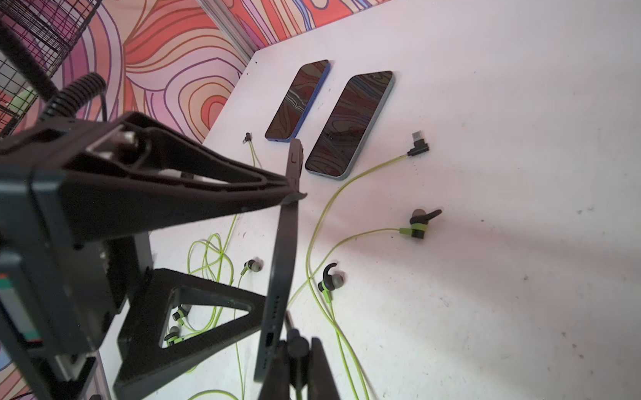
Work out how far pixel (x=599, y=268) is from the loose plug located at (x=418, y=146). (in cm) 15.3cm.
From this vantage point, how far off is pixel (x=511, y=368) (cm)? 16.8cm.
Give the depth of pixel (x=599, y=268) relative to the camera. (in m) 0.171m.
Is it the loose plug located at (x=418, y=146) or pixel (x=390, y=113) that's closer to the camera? The loose plug located at (x=418, y=146).
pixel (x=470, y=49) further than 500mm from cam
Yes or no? No.
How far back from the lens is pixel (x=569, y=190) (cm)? 19.7cm.
